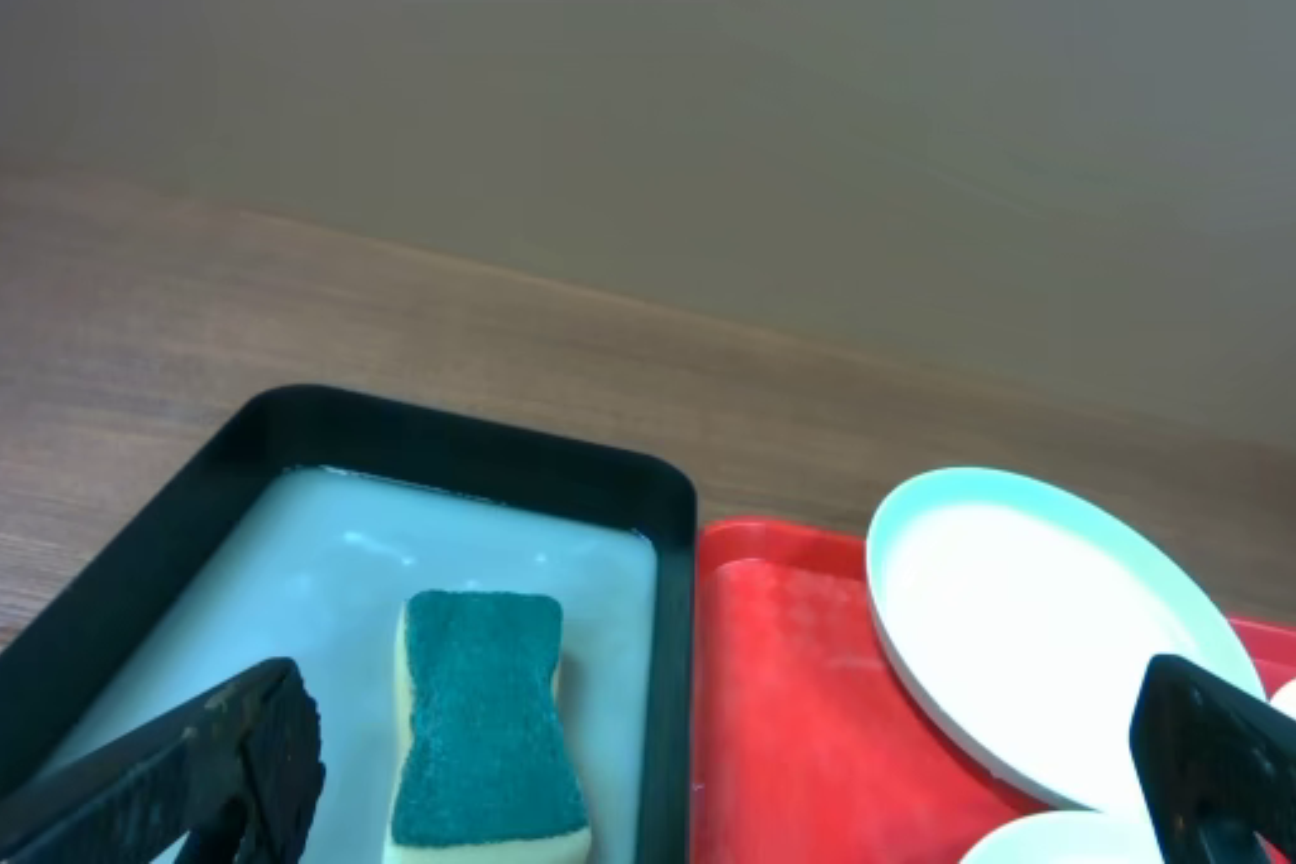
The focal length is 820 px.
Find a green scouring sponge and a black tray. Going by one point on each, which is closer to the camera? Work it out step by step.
Green scouring sponge: pixel (486, 804), depth ≈ 22.5 cm
Black tray: pixel (306, 425), depth ≈ 35.1 cm
Compare the depths: 22.5 < 35.1
Answer: green scouring sponge
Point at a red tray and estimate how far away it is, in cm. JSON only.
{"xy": [834, 779], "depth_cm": 29.7}
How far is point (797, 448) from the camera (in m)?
0.495
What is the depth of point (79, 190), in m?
0.534
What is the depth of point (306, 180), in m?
0.571
